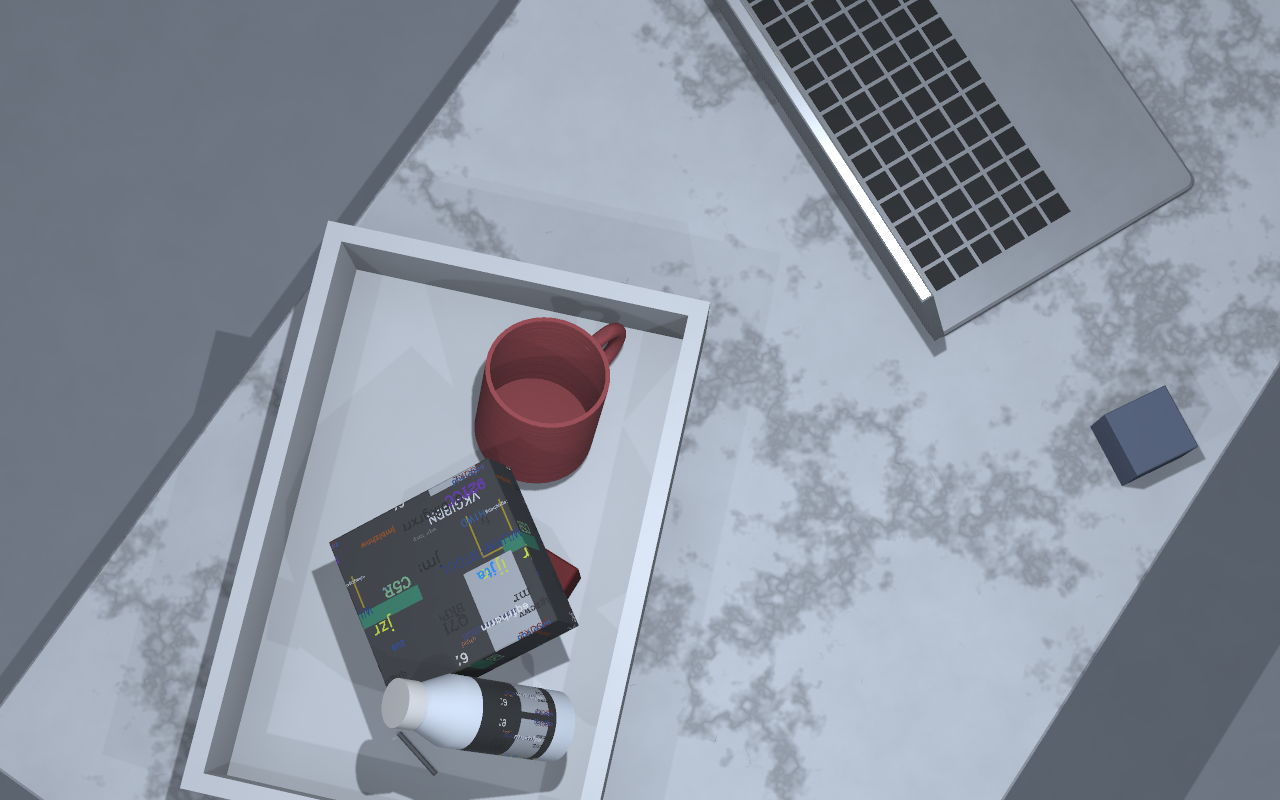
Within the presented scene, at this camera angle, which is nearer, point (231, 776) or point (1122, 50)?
point (231, 776)

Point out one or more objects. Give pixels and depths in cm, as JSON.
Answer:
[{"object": "bottle", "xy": [482, 716], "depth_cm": 122.2}, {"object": "block", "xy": [1143, 435], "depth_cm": 134.0}]

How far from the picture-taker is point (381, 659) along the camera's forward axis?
4.133ft

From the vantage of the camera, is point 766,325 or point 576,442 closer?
point 576,442

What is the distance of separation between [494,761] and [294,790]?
0.134 meters

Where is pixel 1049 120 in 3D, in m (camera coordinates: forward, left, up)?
(1.419, -0.288, 0.197)

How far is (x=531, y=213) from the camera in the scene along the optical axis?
142.0 centimetres

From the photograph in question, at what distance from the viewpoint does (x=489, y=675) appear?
1.353 meters

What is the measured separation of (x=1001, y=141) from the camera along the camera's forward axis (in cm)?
141.5

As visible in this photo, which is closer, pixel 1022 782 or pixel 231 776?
pixel 231 776

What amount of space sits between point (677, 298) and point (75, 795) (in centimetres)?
51.9

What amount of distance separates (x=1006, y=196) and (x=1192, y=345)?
0.165m

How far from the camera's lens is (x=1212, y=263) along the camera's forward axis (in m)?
1.410

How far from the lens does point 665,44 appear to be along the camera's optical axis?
4.738ft

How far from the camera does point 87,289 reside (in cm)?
226.1

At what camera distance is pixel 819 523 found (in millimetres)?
1376

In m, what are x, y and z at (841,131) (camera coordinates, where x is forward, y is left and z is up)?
(1.418, -0.142, 0.189)

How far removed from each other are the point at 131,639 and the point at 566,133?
0.462 m
